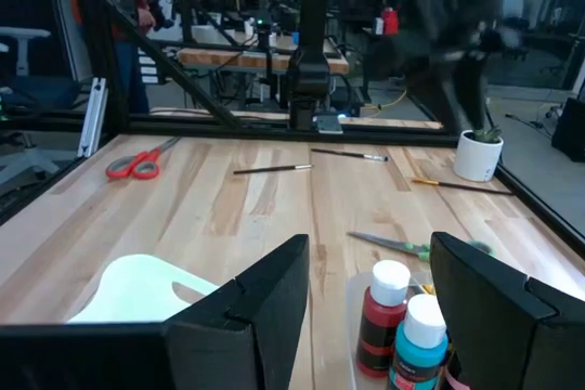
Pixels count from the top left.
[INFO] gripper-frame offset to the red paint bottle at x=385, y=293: Right: 17 millimetres, down: 94 millimetres, forward: 107 millimetres
